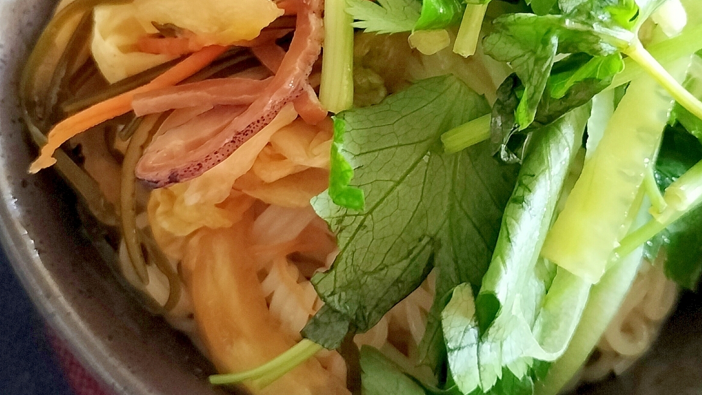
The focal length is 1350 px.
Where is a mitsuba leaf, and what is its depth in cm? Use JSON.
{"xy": [408, 207], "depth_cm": 22.3}
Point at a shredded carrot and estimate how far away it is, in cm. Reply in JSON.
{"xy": [119, 105], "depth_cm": 24.1}
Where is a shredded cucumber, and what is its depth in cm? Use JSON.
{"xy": [616, 169], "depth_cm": 22.2}
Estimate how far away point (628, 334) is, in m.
0.247
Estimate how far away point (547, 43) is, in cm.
20.8
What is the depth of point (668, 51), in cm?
22.3
